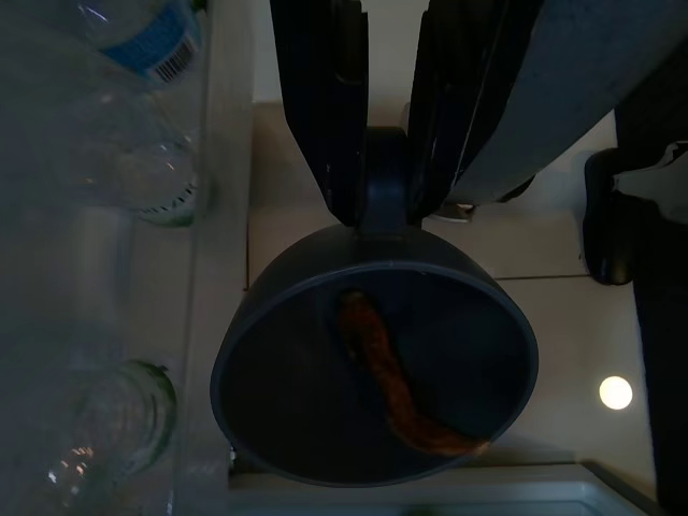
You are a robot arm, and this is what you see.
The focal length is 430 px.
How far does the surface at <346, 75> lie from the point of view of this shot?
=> ~67 mm
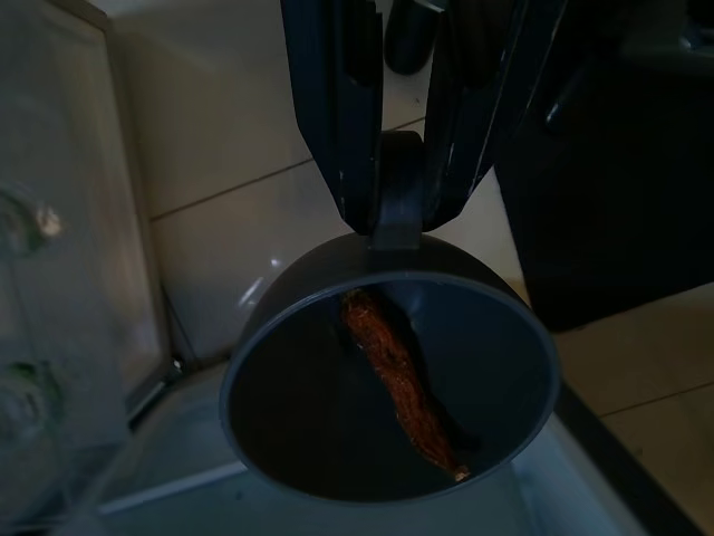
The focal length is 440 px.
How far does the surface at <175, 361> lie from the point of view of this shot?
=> ~783 mm
